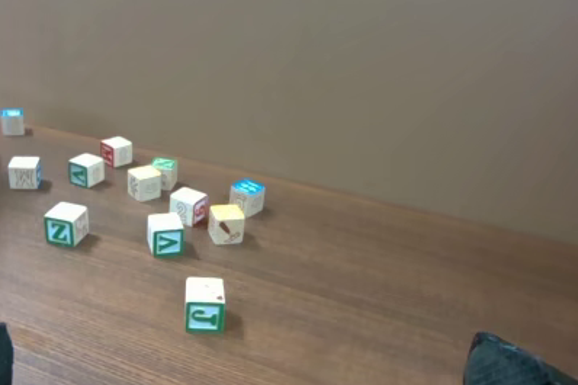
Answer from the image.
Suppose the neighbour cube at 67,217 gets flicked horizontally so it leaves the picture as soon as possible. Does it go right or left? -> left
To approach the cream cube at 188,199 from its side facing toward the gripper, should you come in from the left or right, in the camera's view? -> right
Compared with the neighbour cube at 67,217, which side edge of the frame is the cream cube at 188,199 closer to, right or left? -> right
